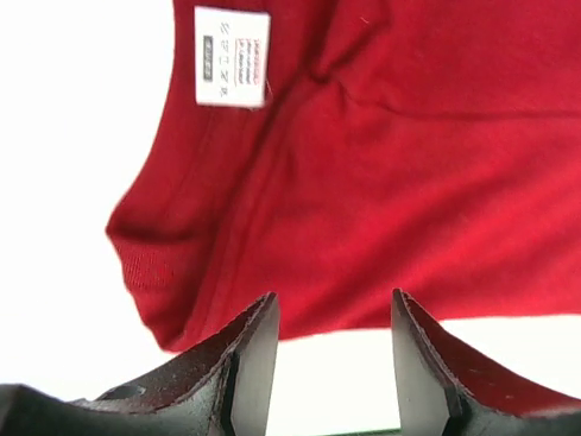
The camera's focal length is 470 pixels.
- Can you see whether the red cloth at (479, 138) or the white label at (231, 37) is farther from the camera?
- The red cloth
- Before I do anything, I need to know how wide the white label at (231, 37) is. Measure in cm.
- 2.2cm
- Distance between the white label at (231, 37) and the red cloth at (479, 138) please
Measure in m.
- 0.093m
